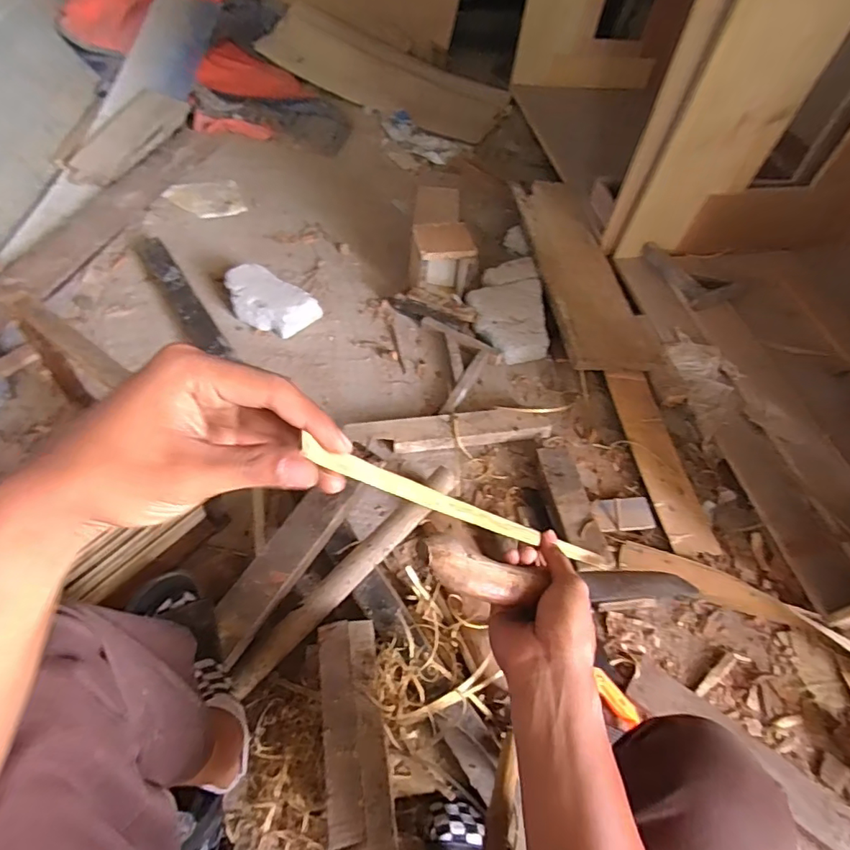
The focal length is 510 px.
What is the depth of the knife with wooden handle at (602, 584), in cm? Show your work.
Opposite edges: (426, 549), (696, 597)
Real span ≈ 25.7 cm
Span in the image = sqrt((696 - 426)^2 + (597 - 549)^2) = 274 px
Distance from the camera = focal length * real span / span in the image = 510 * 25.7 / 274 = 47.8 cm
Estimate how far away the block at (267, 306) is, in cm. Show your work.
Opposite edges: (225, 273), (312, 324)
Real span ≈ 22.9 cm
Span in the image = sqrt((312 - 225)^2 + (324 - 273)^2) = 101 px
Distance from the camera = focal length * real span / span in the image = 510 * 22.9 / 101 = 115.6 cm
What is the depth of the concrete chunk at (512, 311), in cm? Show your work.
Opposite edges: (494, 267), (524, 363)
Real span ≈ 23.8 cm
Span in the image = sqrt((524 - 494)^2 + (363 - 267)^2) = 101 px
Distance from the camera = focal length * real span / span in the image = 510 * 23.8 / 101 = 120.2 cm
